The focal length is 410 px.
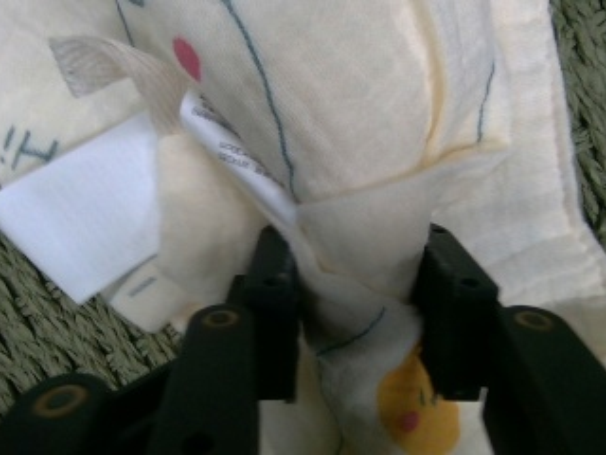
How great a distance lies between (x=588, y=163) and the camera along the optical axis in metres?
0.101

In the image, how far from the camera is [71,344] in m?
0.121

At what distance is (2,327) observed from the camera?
0.122 metres

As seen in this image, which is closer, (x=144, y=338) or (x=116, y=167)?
(x=116, y=167)

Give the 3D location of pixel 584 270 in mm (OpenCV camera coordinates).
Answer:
(65, 10, 93)

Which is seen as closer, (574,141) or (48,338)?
(574,141)

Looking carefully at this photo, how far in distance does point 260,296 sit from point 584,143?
0.302ft

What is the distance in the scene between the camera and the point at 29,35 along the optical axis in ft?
0.308

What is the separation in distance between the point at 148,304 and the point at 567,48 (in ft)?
0.399

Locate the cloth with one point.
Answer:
(360, 114)

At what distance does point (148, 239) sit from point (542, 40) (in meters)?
0.101

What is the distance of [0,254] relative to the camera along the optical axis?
11.8cm

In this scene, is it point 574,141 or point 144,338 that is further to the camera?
point 144,338

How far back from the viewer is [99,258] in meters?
0.102

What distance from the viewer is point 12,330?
121 mm

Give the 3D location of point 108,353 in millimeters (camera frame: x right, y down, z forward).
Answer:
(-57, 37, 121)

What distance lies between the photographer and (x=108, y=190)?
0.095 m

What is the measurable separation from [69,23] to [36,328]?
0.278 ft
